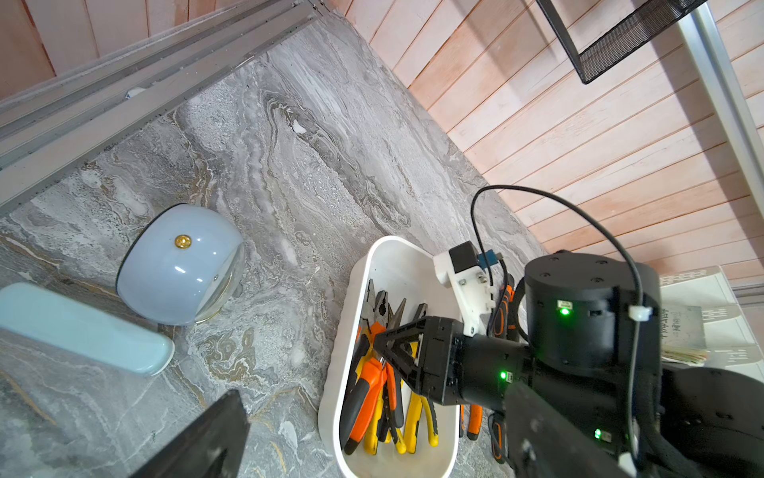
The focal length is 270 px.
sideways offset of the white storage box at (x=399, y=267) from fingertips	Right: 0.035 meters.
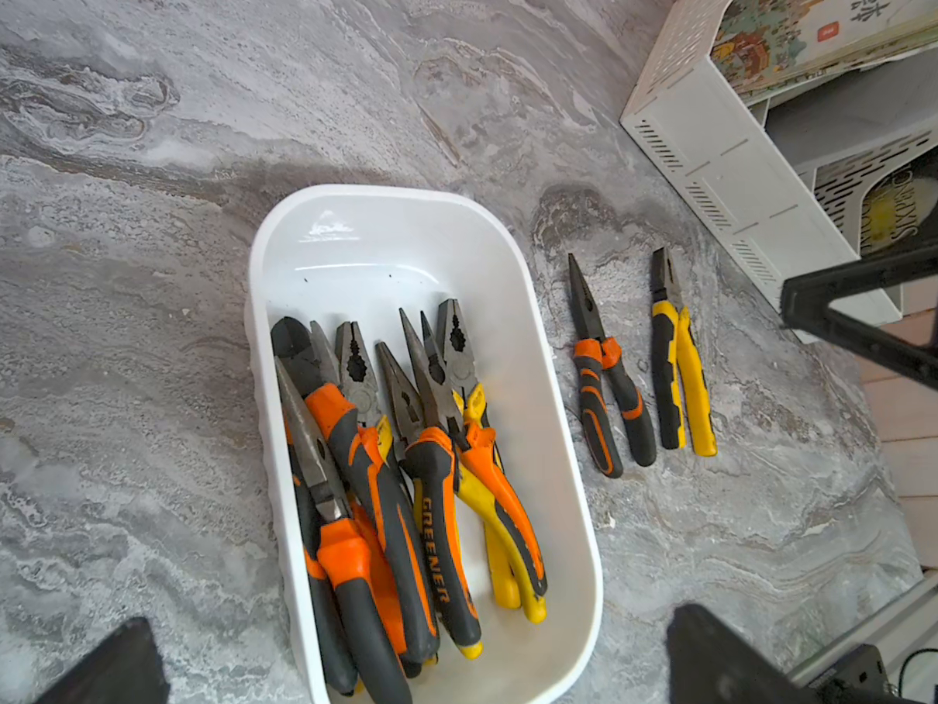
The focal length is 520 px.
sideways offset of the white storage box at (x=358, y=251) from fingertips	Left: 0.033 meters.
